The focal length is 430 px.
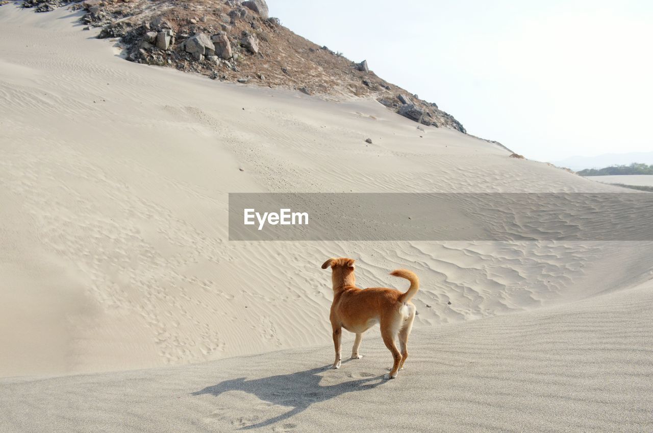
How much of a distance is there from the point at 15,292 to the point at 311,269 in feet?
18.4

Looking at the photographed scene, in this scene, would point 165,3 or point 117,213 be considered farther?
point 165,3

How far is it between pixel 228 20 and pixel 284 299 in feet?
88.6

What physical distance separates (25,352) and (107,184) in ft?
19.0

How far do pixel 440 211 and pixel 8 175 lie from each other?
38.2ft

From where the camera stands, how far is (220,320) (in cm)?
759

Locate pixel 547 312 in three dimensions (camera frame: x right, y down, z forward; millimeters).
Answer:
(2778, 1204, 5445)

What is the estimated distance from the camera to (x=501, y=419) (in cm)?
274

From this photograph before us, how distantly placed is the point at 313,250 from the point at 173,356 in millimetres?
4981

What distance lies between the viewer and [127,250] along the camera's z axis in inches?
336

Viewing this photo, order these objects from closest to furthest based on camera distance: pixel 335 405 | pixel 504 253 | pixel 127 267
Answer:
pixel 335 405 < pixel 127 267 < pixel 504 253

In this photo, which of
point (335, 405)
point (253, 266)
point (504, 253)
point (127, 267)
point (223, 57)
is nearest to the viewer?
point (335, 405)

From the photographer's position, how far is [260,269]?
9555 millimetres

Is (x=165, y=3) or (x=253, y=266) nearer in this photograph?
(x=253, y=266)

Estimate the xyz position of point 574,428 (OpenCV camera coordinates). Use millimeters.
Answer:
(1439, 1229, 2514)

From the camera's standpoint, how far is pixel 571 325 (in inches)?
172

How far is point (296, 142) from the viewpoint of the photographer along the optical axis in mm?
18484

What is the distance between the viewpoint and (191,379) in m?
4.47

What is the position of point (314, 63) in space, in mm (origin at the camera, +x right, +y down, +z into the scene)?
(-939, -11966, 33875)

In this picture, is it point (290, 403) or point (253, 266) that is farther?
point (253, 266)

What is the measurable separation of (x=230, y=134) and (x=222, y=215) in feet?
22.6

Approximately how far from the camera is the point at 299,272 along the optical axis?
9.77 meters

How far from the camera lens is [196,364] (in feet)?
18.4
